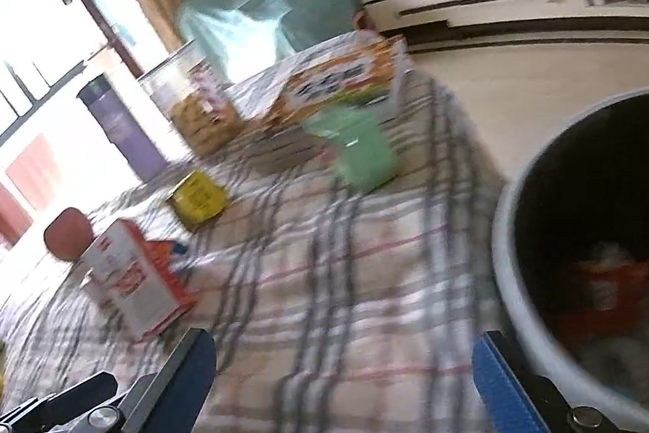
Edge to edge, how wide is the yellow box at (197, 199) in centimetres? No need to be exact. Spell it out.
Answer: Five centimetres.
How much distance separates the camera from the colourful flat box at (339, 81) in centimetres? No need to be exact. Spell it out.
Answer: Forty-three centimetres.
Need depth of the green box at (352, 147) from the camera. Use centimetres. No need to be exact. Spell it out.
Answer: Twenty-seven centimetres.
